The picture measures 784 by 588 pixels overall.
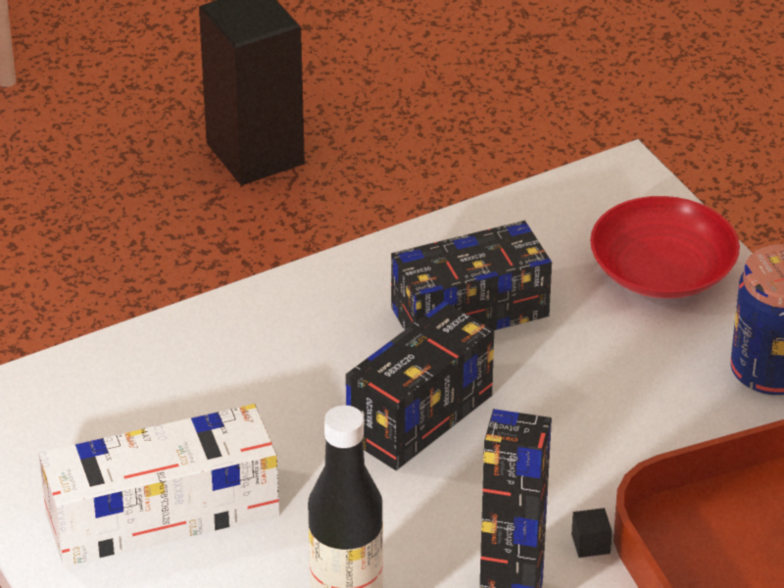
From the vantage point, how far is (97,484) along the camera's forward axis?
231.4cm

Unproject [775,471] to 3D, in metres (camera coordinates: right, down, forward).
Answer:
(0.337, 0.156, 2.427)

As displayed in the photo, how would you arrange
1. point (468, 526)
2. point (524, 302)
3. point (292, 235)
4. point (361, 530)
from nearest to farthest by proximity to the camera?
point (361, 530), point (468, 526), point (524, 302), point (292, 235)

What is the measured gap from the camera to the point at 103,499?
2.309m

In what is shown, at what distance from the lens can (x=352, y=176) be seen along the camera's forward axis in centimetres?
403.7

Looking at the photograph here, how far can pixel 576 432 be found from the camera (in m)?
2.468

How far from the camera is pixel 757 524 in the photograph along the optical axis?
2379 millimetres

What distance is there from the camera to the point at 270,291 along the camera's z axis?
102.81 inches

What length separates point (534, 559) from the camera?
89.02 inches

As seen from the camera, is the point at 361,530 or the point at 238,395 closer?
the point at 361,530

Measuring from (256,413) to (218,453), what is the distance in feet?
0.190

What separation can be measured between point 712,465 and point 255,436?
15.81 inches

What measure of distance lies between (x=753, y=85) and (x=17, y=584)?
213.8cm

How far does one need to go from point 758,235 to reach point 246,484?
1729mm

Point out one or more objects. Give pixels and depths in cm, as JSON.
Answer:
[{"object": "box", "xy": [421, 383], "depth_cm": 239.8}]

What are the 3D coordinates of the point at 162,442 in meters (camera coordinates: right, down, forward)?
(-0.195, 0.126, 2.351)

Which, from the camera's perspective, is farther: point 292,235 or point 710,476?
point 292,235

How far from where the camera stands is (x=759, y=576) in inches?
91.87
